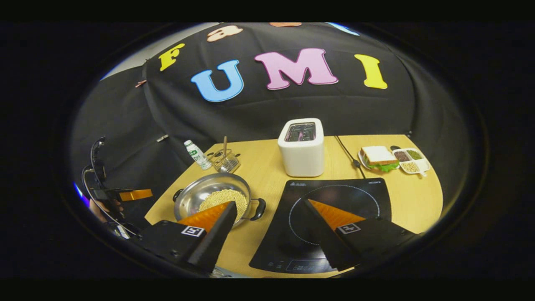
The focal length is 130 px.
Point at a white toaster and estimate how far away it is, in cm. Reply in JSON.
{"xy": [302, 147], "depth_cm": 31.7}
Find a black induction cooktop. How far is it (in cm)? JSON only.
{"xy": [335, 196], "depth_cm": 25.5}
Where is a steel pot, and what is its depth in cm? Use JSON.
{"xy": [197, 194], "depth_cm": 40.7}
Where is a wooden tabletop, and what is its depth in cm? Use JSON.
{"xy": [245, 245], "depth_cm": 25.6}
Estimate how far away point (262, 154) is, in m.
0.65
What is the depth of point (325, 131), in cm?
65.9
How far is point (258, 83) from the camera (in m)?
0.55
